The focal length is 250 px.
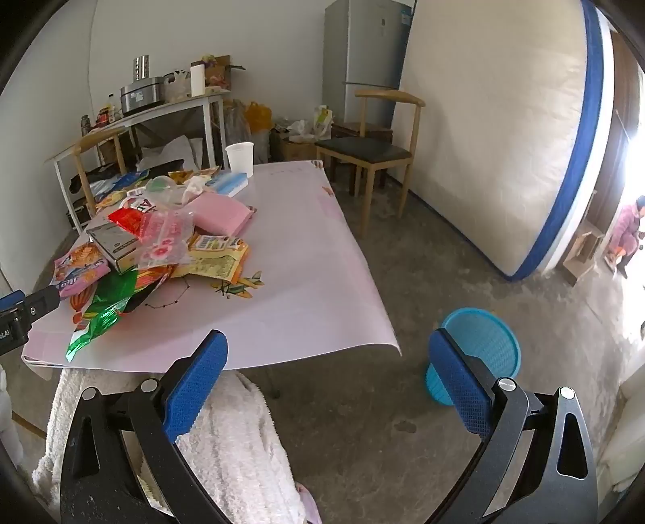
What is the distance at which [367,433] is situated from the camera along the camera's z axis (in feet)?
1.757

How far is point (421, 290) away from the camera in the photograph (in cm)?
94.8

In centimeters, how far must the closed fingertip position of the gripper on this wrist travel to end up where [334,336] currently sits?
11.5

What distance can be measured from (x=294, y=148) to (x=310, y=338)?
1.719 m

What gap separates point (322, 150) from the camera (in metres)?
1.136

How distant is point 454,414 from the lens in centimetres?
56.3

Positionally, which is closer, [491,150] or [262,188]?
[262,188]

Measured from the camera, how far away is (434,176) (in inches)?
54.49

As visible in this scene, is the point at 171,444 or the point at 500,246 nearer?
the point at 171,444

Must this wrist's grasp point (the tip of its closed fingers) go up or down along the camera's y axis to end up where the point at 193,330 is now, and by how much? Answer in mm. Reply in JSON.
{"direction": "down", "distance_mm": 34}

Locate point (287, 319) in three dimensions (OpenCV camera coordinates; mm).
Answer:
(-43, 57, 253)

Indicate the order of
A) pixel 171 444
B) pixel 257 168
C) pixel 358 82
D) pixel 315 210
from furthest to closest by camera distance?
pixel 358 82, pixel 257 168, pixel 315 210, pixel 171 444

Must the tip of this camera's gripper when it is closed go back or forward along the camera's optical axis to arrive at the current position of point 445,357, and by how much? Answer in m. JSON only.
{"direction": "back", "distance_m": 0.041}

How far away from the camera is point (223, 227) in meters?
0.351

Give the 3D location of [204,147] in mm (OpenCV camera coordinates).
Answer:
(-922, -876, 1530)

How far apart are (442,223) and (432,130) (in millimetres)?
603

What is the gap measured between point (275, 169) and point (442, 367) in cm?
62.6

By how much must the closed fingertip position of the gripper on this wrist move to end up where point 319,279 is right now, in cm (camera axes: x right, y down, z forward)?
(-1.2, -1.9, 17.2)

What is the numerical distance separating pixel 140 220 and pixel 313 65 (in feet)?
7.820

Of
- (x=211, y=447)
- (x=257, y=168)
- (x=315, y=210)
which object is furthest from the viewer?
(x=257, y=168)

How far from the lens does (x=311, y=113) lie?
212.2 cm

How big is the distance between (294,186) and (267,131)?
163.0 centimetres

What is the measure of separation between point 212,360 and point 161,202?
39.5 cm

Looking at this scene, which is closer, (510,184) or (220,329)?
(220,329)

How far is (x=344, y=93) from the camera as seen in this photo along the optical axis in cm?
161.0

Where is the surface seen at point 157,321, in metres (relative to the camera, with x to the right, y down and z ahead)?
(-0.201, 0.066, 0.235)

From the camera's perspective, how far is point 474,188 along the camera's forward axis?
1.107 metres
